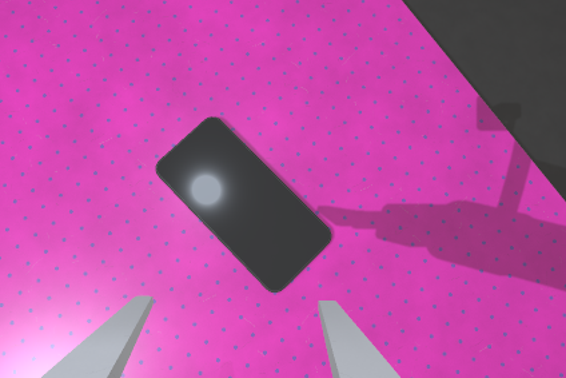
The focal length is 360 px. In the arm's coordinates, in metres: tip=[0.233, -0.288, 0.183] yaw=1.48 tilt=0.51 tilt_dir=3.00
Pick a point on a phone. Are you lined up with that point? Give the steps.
Phone: at (243, 203)
Spot straight below the gripper: (243, 282)
Offset right in the picture ≈ -0.001 m
Offset up in the picture ≈ 0.070 m
Picture right, in the arm's axes = (cos(yaw), sin(yaw)) = (cos(1.48), sin(1.48)) = (0.091, 0.996)
Picture up, in the arm's axes = (-sin(yaw), cos(yaw)) = (-0.996, 0.091)
Move = offset right * picture right + offset up * picture up = -0.001 * (0.091, 0.996) + 0.070 * (-0.996, 0.091) = (-0.070, 0.005) m
Goal = tip + move = (0.233, -0.288) + (-0.070, 0.005) = (0.163, -0.283) m
Length of the move = sqrt((-0.070)^2 + 0.005^2) = 0.070 m
Lined up (within 0.02 m)? 0.070 >= 0.02, so no
